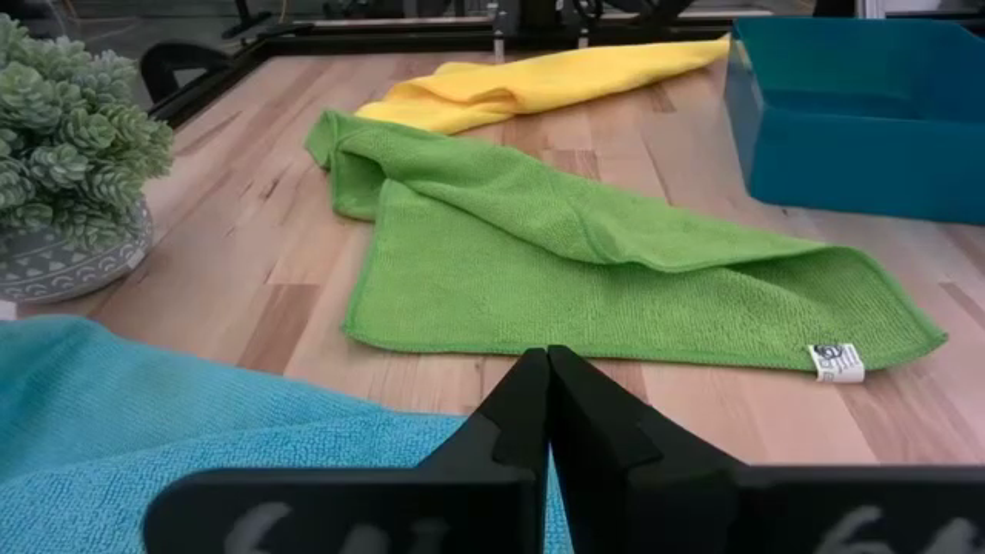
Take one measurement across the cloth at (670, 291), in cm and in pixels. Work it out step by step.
Actual size: about 30.6 cm
Edges: (374, 233), (937, 345)
Size in the image = sqrt((937 - 374)^2 + (345 - 233)^2) = 574 px
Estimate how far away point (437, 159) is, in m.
0.363
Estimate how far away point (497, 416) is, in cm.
7.1
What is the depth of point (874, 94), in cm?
50.8
